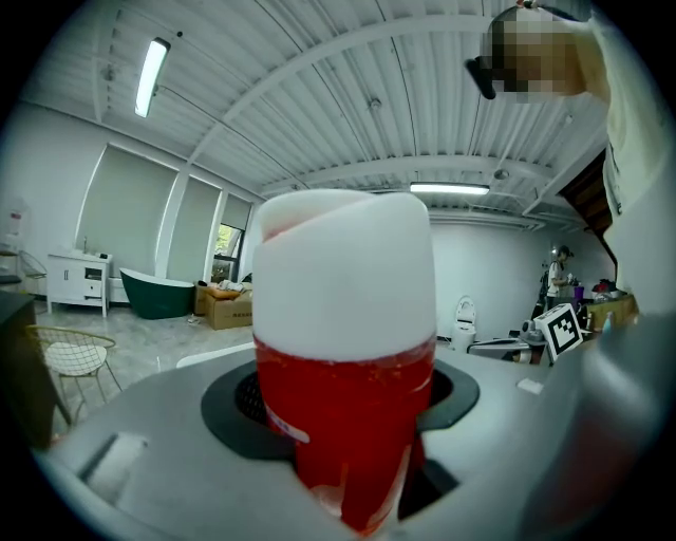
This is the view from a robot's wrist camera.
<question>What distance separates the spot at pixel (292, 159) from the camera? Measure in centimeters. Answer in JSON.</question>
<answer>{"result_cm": 225.2}</answer>
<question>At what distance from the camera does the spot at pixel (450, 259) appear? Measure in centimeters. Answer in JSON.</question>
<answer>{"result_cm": 289.8}</answer>
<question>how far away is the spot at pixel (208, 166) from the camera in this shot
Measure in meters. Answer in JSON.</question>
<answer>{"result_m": 2.132}</answer>
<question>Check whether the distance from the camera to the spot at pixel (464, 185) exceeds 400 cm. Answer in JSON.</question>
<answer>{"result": false}</answer>
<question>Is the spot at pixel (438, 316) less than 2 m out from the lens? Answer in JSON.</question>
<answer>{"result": false}</answer>
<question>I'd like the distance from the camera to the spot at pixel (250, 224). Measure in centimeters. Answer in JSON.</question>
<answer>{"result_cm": 347.7}</answer>
